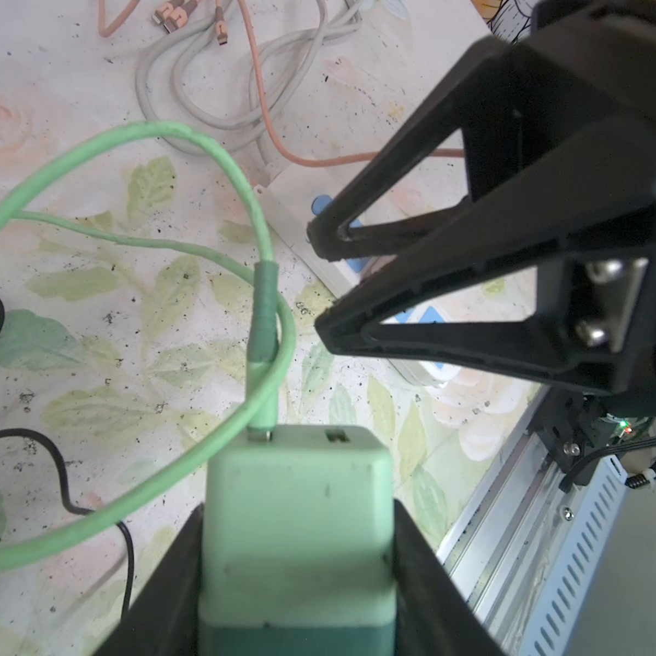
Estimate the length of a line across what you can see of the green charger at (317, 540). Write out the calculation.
Real span ≈ 3.9 cm
Endpoints: (202, 540), (392, 540)
Span in the image = 392 − 202 = 190 px
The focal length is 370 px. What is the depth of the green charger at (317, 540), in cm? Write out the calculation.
Distance from the camera = focal length × real span ÷ span in the image = 370 × 3.9 ÷ 190 = 7.6 cm
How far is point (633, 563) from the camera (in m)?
0.335
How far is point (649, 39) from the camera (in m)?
0.080
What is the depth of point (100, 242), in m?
0.229
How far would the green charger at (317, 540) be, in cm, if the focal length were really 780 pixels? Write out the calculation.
Distance from the camera = focal length × real span ÷ span in the image = 780 × 3.9 ÷ 190 = 16.0 cm
